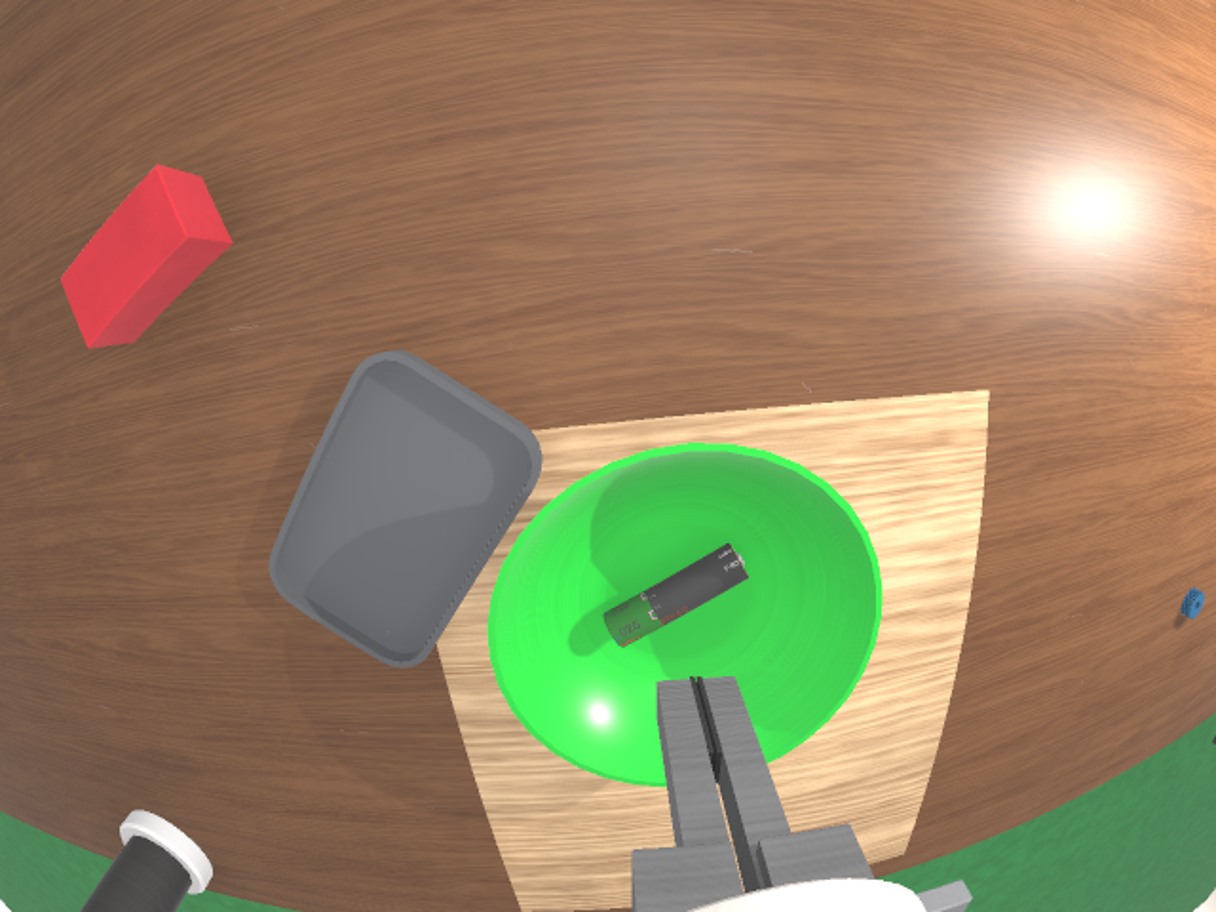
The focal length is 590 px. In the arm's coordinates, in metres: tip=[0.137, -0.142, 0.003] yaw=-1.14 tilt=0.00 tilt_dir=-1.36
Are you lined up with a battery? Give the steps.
Battery: pixel (675, 595)
Spot straight below the gripper: (660, 564)
Error right in the picture ≈ 0.004 m
Error up in the picture ≈ -0.007 m
Picture right, in the arm's axes = (cos(yaw), sin(yaw)) = (cos(-1.14), sin(-1.14)) = (0.418, -0.909)
Picture up, in the arm's axes = (-sin(yaw), cos(yaw)) = (0.909, 0.418)
Move = error right × picture right + error up × picture up = 0.004 × (0.418, -0.909) + (-0.007) × (0.909, 0.418) = (-0.005, -0.007) m
Target = tip + move = (0.137, -0.142) + (-0.005, -0.007) = (0.132, -0.149) m
Distance to move = √((-0.005)² + (-0.007)²) = 0.009 m
Lined up (within 0.02 m)? 0.009 < 0.02, so yes
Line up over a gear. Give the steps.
Gear: pixel (1192, 603)
Spot straight below the gripper: (660, 564)
Error right in the picture ≈ 0.428 m
Error up in the picture ≈ -0.079 m
Picture right, in the arm's axes = (cos(yaw), sin(yaw)) = (cos(-1.14), sin(-1.14)) = (0.418, -0.909)
Picture up, in the arm's axes = (-sin(yaw), cos(yaw)) = (0.909, 0.418)
Move = error right × picture right + error up × picture up = 0.428 × (0.418, -0.909) + (-0.079) × (0.909, 0.418) = (0.107, -0.422) m
Target = tip + move = (0.137, -0.142) + (0.107, -0.422) = (0.244, -0.564) m
Distance to move = √(0.107² + (-0.422)²) = 0.435 m
Already lined up (within 0.02 m)? 0.435 ≥ 0.02, so no
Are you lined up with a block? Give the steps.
Block: pixel (145, 257)
Spot straight below the gripper: (660, 564)
Error right in the picture ≈ -0.221 m
Error up in the picture ≈ 0.153 m
Picture right, in the arm's axes = (cos(yaw), sin(yaw)) = (cos(-1.14), sin(-1.14)) = (0.418, -0.909)
Picture up, in the arm's axes = (-sin(yaw), cos(yaw)) = (0.909, 0.418)
Move = error right × picture right + error up × picture up = -0.221 × (0.418, -0.909) + 0.153 × (0.909, 0.418) = (0.047, 0.265) m
Target = tip + move = (0.137, -0.142) + (0.047, 0.265) = (0.184, 0.123) m
Distance to move = √(0.047² + 0.265²) = 0.269 m
Lined up (within 0.02 m)? 0.269 ≥ 0.02, so no
